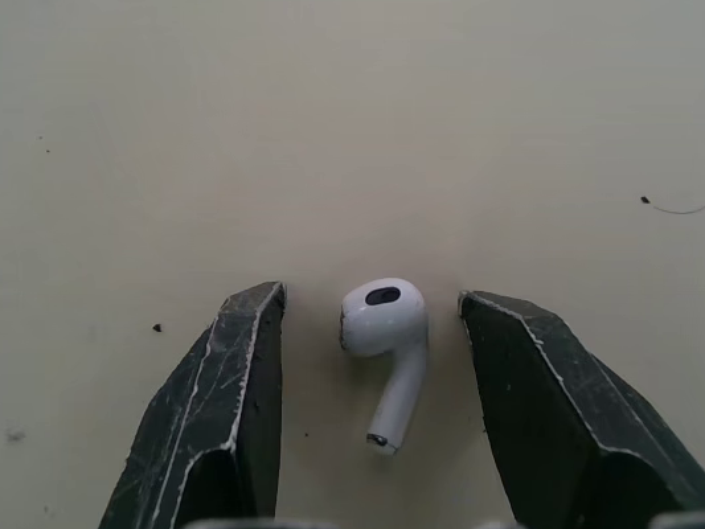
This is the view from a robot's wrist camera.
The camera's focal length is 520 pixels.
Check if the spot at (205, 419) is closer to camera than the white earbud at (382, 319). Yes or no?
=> Yes.
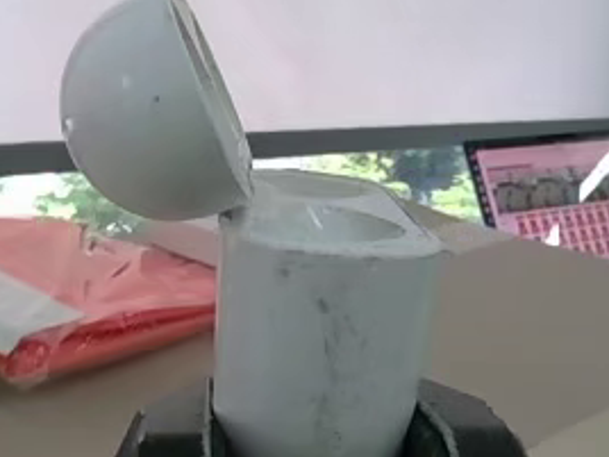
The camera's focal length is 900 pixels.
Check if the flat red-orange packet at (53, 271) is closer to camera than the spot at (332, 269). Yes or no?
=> No.
